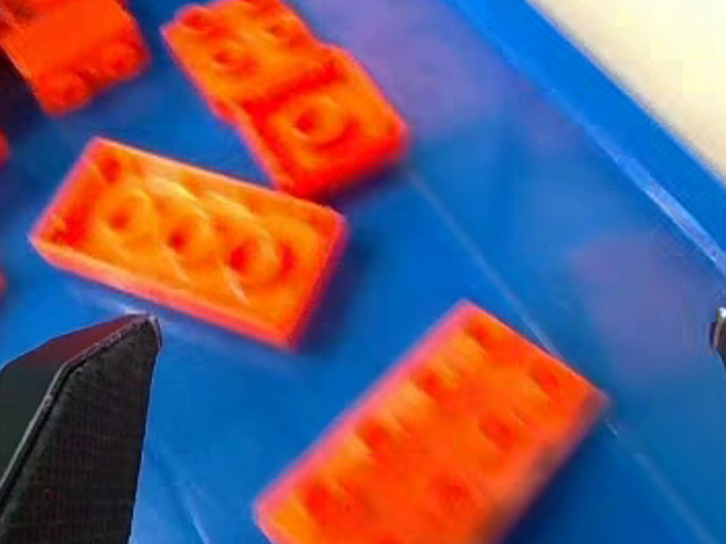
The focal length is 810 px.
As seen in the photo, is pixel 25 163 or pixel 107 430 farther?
pixel 25 163

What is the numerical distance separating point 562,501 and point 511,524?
10 mm

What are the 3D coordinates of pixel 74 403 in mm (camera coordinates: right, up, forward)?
(-26, -12, 72)

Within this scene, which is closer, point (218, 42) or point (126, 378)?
point (126, 378)

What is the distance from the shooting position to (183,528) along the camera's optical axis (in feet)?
0.495

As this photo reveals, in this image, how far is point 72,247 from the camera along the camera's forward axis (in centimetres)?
17.7

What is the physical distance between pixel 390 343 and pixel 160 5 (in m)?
0.122

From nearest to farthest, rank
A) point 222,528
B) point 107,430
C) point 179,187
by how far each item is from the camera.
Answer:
point 107,430 → point 222,528 → point 179,187

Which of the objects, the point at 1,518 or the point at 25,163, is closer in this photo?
the point at 1,518

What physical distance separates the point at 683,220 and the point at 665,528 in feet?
0.179

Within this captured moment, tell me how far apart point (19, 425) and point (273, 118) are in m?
0.134

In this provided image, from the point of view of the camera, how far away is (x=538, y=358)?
154 millimetres

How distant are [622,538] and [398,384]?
4.8 cm

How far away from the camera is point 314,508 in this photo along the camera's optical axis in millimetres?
136

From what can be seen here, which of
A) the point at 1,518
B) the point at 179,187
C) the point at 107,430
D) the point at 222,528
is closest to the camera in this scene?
the point at 1,518

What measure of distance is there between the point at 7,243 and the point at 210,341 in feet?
0.194

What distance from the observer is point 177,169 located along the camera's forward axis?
18.0 centimetres

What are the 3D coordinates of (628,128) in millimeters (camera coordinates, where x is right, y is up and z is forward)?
(46, 25, 143)

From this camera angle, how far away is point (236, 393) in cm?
16.5

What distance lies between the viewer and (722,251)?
125 mm

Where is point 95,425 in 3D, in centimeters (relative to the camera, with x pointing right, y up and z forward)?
(-2.6, -1.5, 7.7)

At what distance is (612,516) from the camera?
0.146 m

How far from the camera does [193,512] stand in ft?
0.500
